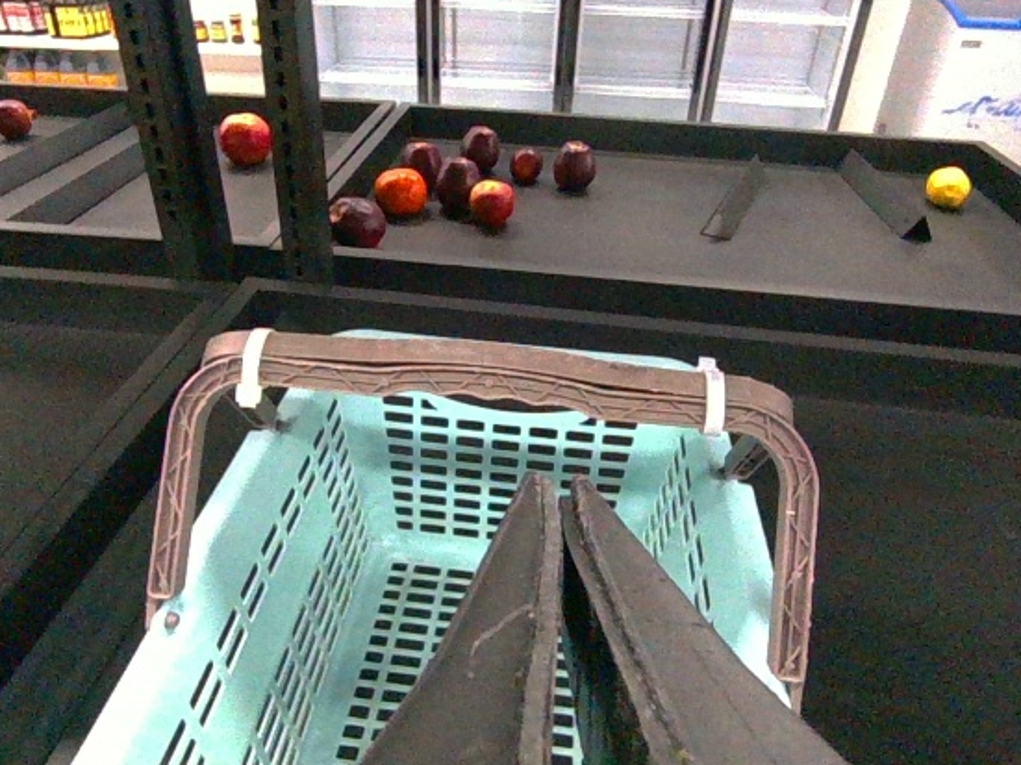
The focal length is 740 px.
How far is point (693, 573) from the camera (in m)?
0.402
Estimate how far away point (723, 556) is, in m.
0.372
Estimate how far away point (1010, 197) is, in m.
1.342
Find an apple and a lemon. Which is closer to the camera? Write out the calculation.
Apple: pixel (493, 200), depth: about 119.8 cm
Lemon: pixel (951, 188), depth: about 134.2 cm
Depths: 119.8 < 134.2
Closer: apple
